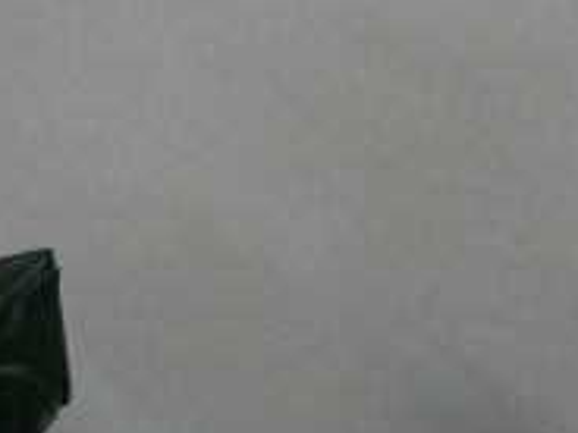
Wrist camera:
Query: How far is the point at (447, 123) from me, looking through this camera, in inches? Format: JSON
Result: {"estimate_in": 6.6}
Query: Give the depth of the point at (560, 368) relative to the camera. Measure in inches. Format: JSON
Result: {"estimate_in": 5.3}
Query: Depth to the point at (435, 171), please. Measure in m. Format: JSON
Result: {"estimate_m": 0.161}
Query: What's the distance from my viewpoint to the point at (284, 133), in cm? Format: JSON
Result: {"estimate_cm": 17.1}
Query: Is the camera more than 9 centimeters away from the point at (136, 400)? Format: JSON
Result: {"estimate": true}
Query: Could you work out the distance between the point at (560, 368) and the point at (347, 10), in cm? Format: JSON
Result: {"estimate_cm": 10.9}
